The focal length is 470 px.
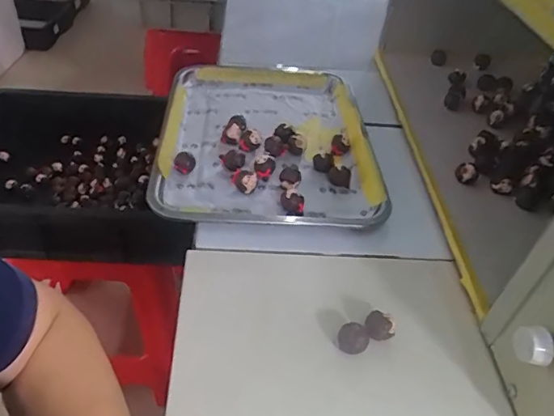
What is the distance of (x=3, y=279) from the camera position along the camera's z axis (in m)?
0.297

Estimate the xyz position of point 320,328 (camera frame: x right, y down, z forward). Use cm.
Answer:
(3.8, 10.4, 41.6)

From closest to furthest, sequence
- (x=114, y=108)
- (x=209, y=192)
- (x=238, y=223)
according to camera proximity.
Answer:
(x=238, y=223) < (x=209, y=192) < (x=114, y=108)

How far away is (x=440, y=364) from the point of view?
1.339 feet

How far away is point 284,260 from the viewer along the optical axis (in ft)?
1.577

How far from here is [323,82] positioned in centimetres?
74.3

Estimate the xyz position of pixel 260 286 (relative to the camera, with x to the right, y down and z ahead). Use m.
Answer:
(-0.016, 0.075, 0.451)

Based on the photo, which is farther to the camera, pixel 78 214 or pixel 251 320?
pixel 78 214

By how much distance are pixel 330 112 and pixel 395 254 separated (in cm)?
27.9

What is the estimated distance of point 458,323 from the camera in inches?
17.36

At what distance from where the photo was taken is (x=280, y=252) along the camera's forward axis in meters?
0.484

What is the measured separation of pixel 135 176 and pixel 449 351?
2.423 ft

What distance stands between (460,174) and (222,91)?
354 millimetres

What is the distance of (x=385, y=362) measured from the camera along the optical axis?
0.402 metres

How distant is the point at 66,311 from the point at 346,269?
26.4 centimetres

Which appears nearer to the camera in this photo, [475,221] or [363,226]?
[363,226]

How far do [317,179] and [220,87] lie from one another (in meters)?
0.247

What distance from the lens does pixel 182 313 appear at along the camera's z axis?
41.7cm

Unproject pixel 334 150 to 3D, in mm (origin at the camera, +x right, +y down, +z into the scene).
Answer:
(74, -75, 622)

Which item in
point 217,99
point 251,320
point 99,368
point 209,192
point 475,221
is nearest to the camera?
point 99,368

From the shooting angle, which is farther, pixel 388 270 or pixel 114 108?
pixel 114 108

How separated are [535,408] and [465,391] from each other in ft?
0.158

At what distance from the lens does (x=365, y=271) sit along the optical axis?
18.97 inches
